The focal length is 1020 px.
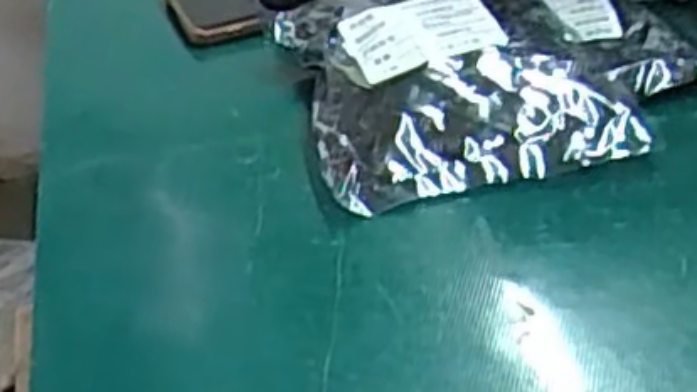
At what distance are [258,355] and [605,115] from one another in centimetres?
18.9

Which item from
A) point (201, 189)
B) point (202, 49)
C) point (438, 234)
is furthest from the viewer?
point (202, 49)

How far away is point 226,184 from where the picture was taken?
46.0cm

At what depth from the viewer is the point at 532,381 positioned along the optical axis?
346 millimetres

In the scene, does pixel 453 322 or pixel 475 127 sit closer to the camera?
pixel 453 322

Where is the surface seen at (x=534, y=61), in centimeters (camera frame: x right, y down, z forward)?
(8.5, -6.2, 46.6)

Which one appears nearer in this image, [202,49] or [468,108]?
[468,108]

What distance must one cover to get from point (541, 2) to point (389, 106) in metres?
0.099

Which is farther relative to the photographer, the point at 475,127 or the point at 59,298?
the point at 475,127

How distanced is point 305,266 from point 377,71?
11.3 centimetres

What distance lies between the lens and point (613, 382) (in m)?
0.342

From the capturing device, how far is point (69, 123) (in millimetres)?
501

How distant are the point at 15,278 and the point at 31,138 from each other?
99.9 cm

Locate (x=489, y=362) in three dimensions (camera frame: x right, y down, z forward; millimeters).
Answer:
(49, 58, 355)

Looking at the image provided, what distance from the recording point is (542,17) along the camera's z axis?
1.617 feet

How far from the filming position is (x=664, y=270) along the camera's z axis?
38.5 cm

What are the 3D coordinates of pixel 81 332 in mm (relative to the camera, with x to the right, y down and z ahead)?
(-100, 51, 389)

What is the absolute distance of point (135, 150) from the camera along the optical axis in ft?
1.581

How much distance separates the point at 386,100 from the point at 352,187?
0.156 ft

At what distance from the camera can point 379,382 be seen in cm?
35.5

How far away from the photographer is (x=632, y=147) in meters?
0.436

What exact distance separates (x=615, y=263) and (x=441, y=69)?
0.126m

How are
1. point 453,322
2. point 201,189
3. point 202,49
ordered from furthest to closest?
point 202,49
point 201,189
point 453,322
